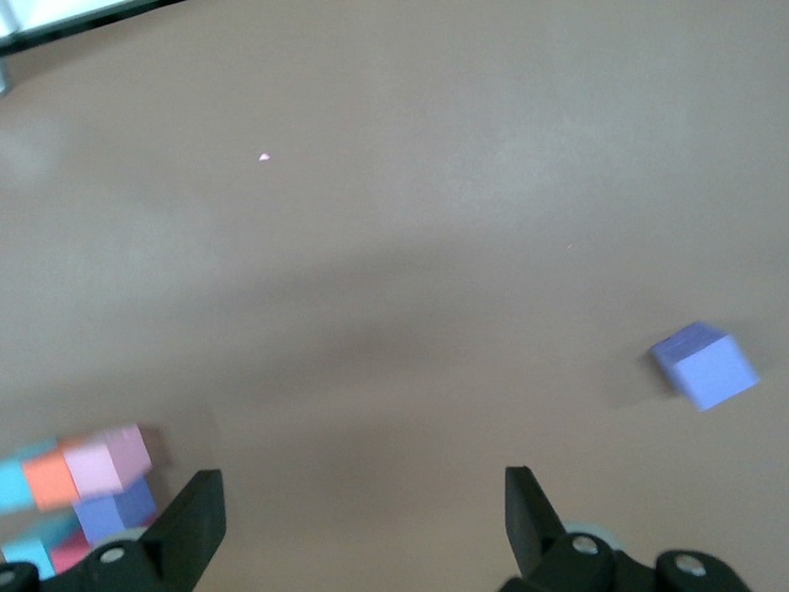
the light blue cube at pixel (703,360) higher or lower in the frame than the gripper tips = higher
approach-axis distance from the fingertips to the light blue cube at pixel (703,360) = 30.0 cm
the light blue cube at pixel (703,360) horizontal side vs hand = right
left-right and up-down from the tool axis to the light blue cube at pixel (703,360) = right by 31.7 cm, down by 3.8 cm
